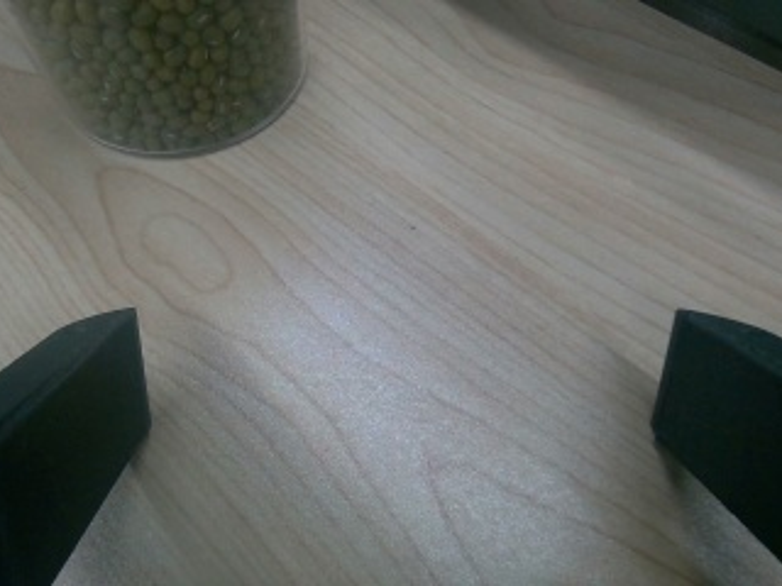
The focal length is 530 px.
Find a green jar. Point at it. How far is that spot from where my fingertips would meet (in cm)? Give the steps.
Where the fingertips would meet: at (393, 324), depth ≈ 11.2 cm
Green jar: at (177, 72), depth ≈ 10.2 cm
Ahead = object depth - fingertip depth = 10.2 - 11.2 = -1.0 cm
Right of the fingertips ≈ -4.2 cm
Down from the fingertips ≈ -4.9 cm
Distance = √(ahead² + right² + down²) = √((-1.0)² + (-4.2)² + (-4.9)²) = 6.5 cm
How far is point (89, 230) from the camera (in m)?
0.111
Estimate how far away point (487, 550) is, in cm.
8.1
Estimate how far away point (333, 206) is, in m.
0.112
